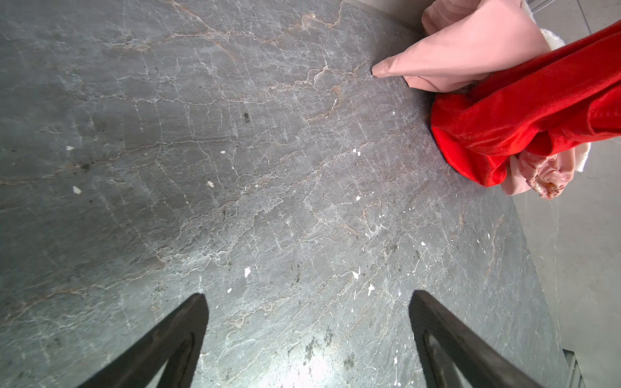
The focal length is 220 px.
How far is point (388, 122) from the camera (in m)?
0.306
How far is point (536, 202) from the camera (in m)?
0.518
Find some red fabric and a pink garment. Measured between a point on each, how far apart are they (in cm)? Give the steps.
Red fabric: pixel (546, 105), depth: about 24.6 cm
Pink garment: pixel (484, 43), depth: about 26.3 cm
Gap across the image: about 9.6 cm
Depth gap = 26.3 - 24.6 = 1.7 cm
Total distance = sqrt(gap across the image^2 + depth gap^2) = sqrt(9.6^2 + 1.7^2) = 9.7 cm
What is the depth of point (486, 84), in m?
0.315
